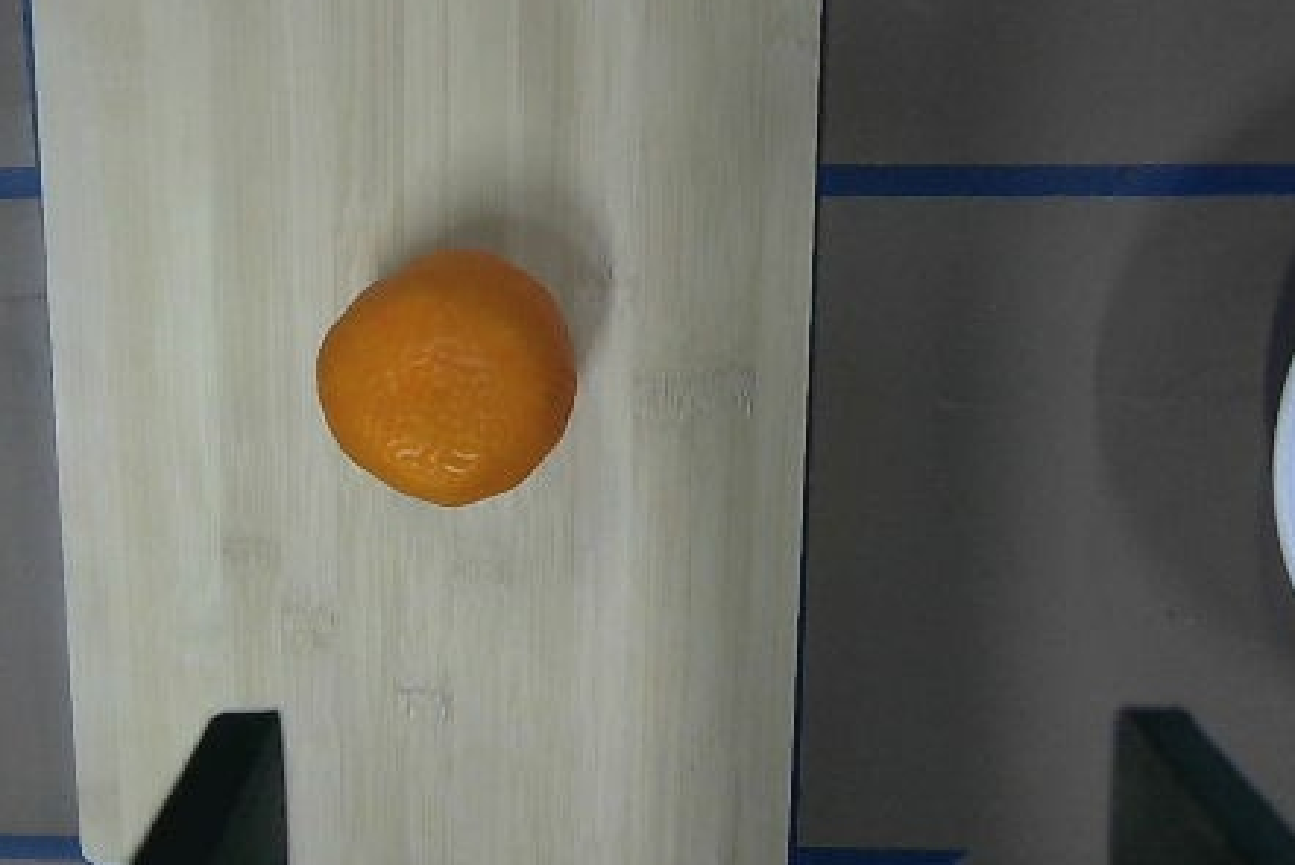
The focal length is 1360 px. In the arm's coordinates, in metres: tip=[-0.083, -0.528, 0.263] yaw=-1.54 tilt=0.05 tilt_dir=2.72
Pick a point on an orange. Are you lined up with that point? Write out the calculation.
Orange: pixel (446, 365)
Spot straight below the gripper: (646, 306)
Error right in the picture ≈ -0.054 m
Error up in the picture ≈ -0.001 m
Picture right, in the arm's axes = (cos(yaw), sin(yaw)) = (cos(-1.54), sin(-1.54)) = (0.031, -1.000)
Picture up, in the arm's axes = (-sin(yaw), cos(yaw)) = (1.000, 0.031)
Move = error right × picture right + error up × picture up = -0.054 × (0.031, -1.000) + (-0.001) × (1.000, 0.031) = (-0.003, 0.054) m
New position = tip + move = (-0.083, -0.528) + (-0.003, 0.054) = (-0.086, -0.474) m
Distance to move = √((-0.003)² + 0.054²) = 0.054 m
Lined up (within 0.02 m)? 0.054 ≥ 0.02, so no
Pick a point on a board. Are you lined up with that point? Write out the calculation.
Board: pixel (312, 80)
Spot straight below the gripper: (646, 306)
Error right in the picture ≈ -0.102 m
Error up in the picture ≈ 0.073 m
Picture right, in the arm's axes = (cos(yaw), sin(yaw)) = (cos(-1.54), sin(-1.54)) = (0.031, -1.000)
Picture up, in the arm's axes = (-sin(yaw), cos(yaw)) = (1.000, 0.031)
Move = error right × picture right + error up × picture up = -0.102 × (0.031, -1.000) + 0.073 × (1.000, 0.031) = (0.070, 0.104) m
New position = tip + move = (-0.083, -0.528) + (0.070, 0.104) = (-0.013, -0.424) m
Distance to move = √(0.070² + 0.104²) = 0.125 m
Lined up (within 0.02 m)? 0.125 ≥ 0.02, so no
